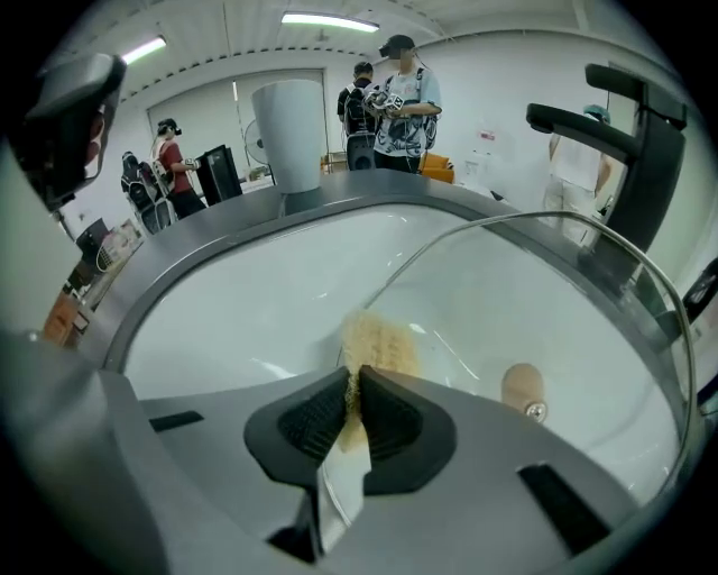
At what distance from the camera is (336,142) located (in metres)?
2.995

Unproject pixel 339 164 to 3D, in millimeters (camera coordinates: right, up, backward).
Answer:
(-530, 2641, -3311)

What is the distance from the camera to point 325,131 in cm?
281.7

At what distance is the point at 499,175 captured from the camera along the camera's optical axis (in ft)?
5.180

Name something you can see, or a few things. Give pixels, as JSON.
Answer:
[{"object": "lid", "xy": [561, 327]}, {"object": "black faucet", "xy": [628, 147]}, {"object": "knob", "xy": [522, 388]}, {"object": "sponge", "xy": [376, 343]}]

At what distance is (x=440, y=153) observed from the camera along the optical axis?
7.098 ft

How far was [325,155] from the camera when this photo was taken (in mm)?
3183

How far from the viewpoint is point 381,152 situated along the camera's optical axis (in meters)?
1.034

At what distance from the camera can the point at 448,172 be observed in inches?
85.84

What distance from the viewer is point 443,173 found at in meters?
2.157

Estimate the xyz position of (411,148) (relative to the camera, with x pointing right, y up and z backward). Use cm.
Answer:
(33.1, 92.1, -96.0)
